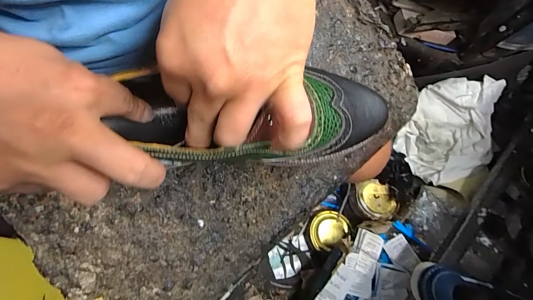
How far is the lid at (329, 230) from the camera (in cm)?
71.2
